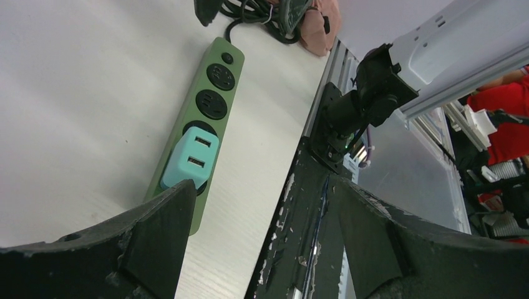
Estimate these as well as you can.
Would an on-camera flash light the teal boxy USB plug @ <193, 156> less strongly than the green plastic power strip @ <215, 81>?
no
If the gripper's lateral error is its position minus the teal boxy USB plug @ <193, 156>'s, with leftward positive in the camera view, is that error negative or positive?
negative
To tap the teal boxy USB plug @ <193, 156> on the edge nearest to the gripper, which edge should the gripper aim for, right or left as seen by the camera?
right
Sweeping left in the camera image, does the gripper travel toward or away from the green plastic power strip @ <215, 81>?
toward
